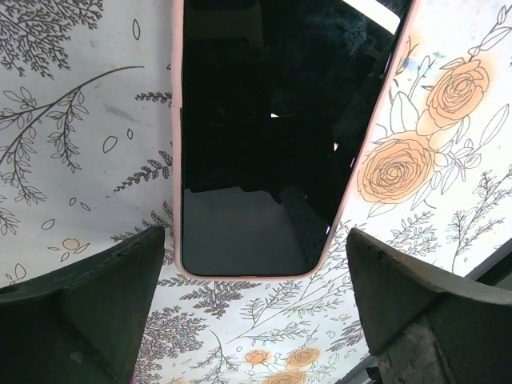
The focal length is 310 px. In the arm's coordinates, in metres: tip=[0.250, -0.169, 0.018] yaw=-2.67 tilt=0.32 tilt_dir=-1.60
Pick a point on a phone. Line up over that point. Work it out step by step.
Phone: at (280, 80)
Where the gripper would land: (253, 235)
Error right in the picture ≈ 0.009 m
Error up in the picture ≈ 0.072 m
Picture right, in the arm's axes = (cos(yaw), sin(yaw)) = (cos(-2.67), sin(-2.67)) = (-0.891, -0.454)
Picture up, in the arm's axes = (-sin(yaw), cos(yaw)) = (0.454, -0.891)
Move = error right · picture right + error up · picture up = 0.009 · (-0.891, -0.454) + 0.072 · (0.454, -0.891) = (0.025, -0.068) m
Target = tip + move = (0.250, -0.169) + (0.025, -0.068) = (0.275, -0.237) m
Length of the move = √(0.025² + (-0.068)²) = 0.072 m
Lined up before moving (within 0.02 m)? 0.072 ≥ 0.02, so no
